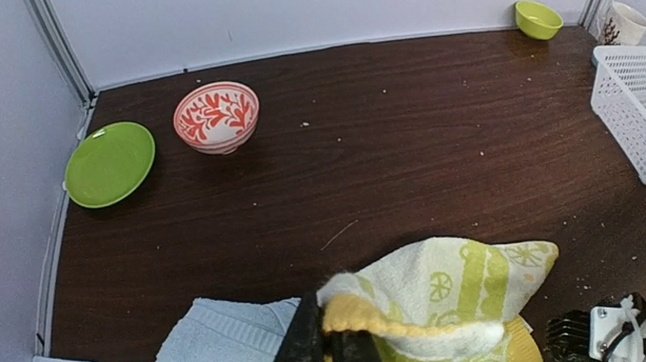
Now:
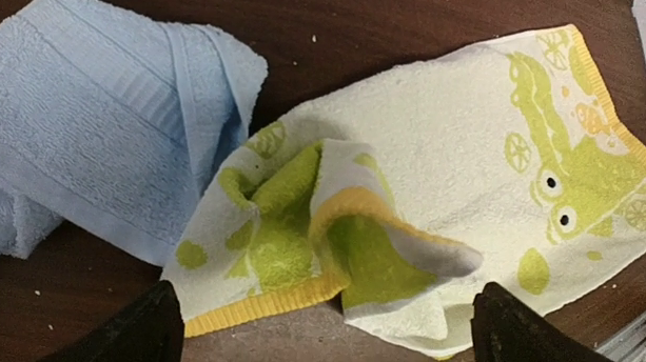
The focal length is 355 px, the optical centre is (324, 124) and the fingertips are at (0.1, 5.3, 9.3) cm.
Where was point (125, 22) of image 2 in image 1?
[247, 309]
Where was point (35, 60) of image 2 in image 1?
[205, 338]
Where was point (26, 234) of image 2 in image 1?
out of view
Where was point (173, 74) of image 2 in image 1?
[281, 329]
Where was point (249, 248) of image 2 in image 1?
out of view
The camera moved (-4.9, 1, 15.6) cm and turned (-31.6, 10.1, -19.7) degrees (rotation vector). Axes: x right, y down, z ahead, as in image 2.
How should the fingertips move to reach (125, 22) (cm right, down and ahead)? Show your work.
Same point in image 1: (247, 309)
Lens distortion: too large to triangulate
Depth: about 15.1 cm
Right of the camera: about -9.7 cm
Down from the camera: about -5.0 cm
From the fingertips = (right, down, depth) - fingertips = (-9.7, -5.0, 15.1) - (0.1, 5.3, 9.3) = (-9.8, -10.3, 5.8) cm
Between the fingers? no
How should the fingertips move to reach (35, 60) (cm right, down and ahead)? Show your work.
Same point in image 1: (205, 338)
Lens distortion: too large to triangulate
Depth: about 12.4 cm
Right of the camera: about -13.2 cm
Down from the camera: about -2.9 cm
From the fingertips = (right, down, depth) - fingertips = (-13.2, -2.9, 12.4) - (0.1, 5.3, 9.3) = (-13.3, -8.2, 3.1) cm
Between the fingers? no
